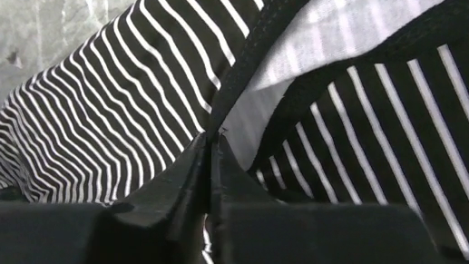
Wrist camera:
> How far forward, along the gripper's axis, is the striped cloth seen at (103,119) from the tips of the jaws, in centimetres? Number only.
3.8
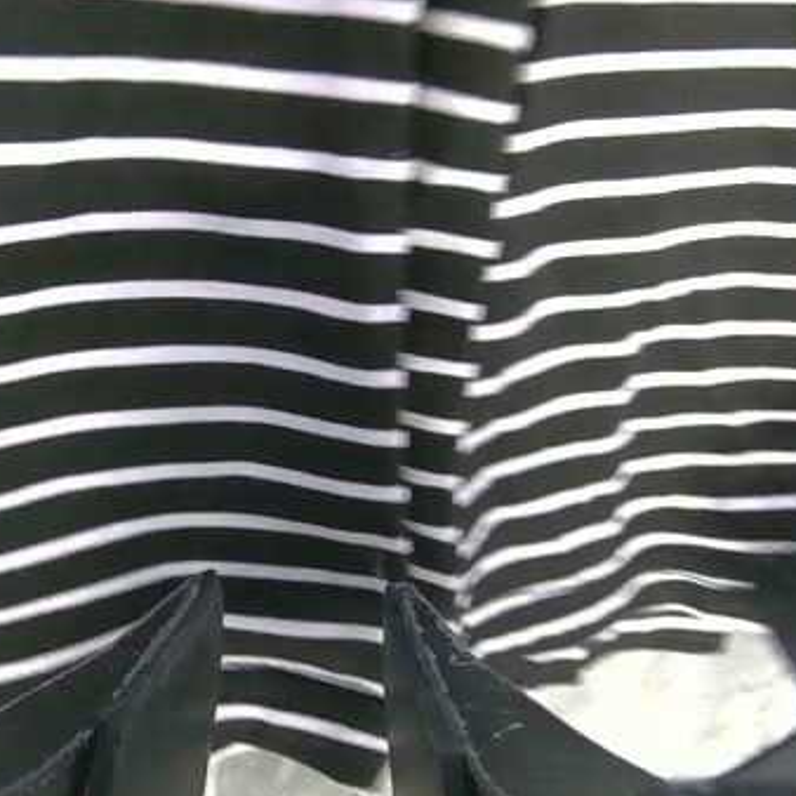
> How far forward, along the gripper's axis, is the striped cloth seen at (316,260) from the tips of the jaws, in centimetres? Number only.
2.9
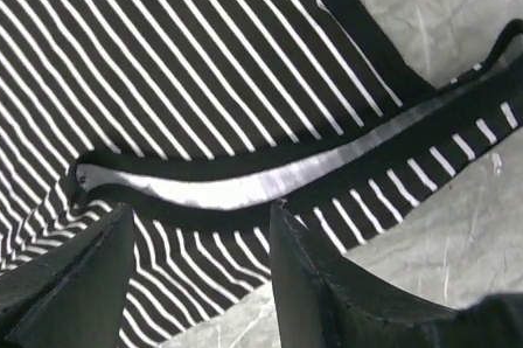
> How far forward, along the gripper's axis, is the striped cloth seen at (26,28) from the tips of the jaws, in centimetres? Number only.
11.6
